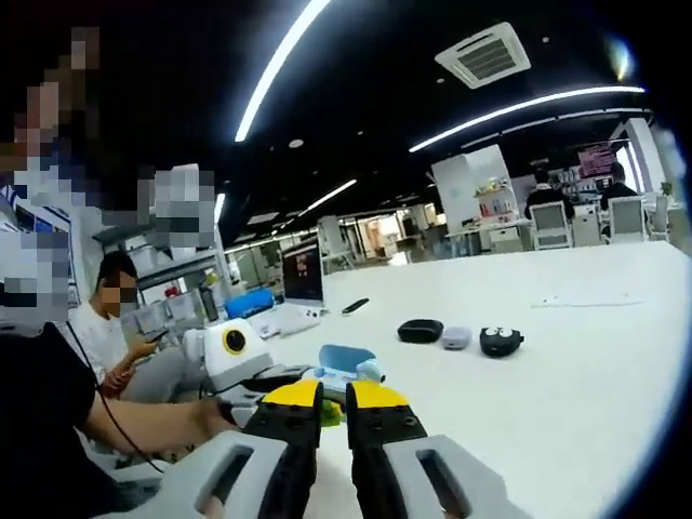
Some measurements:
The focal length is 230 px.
how far the spot at (357, 292) from the spot at (350, 301)
Report lengths in inches. Answer: 4.6
Is the spot at (517, 311) nearer the camera than the spot at (241, 245), or is it the reverse? Answer: spot at (517, 311)
Which is closer: the spot at (350, 301), the spot at (424, 353)? Answer: spot at (424, 353)
